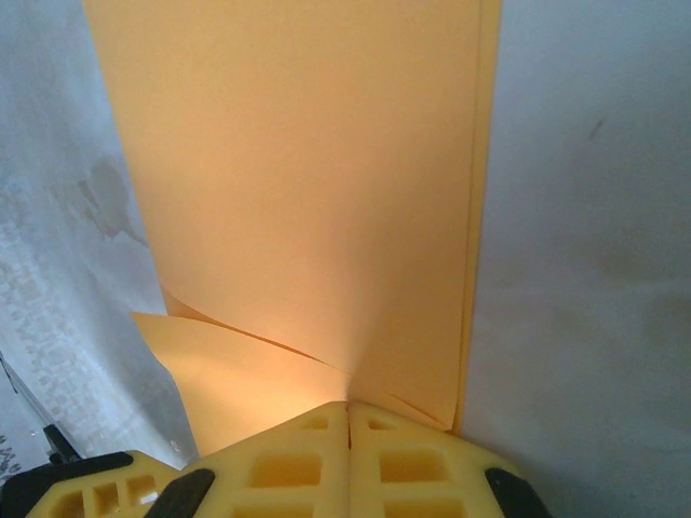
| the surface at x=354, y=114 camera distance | 6 cm. |
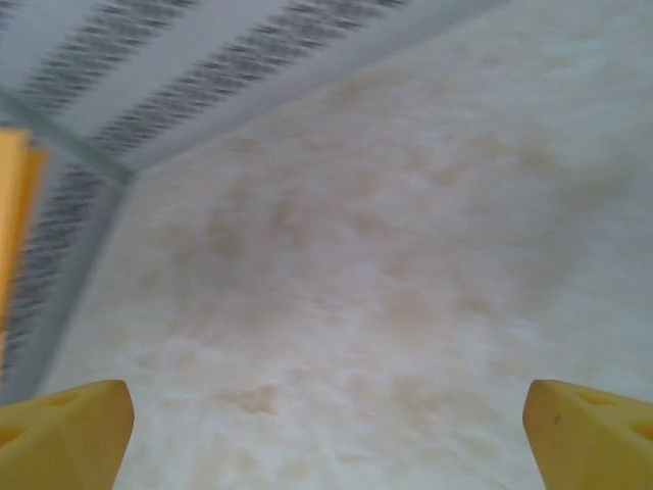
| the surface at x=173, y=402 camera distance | 45 cm. |
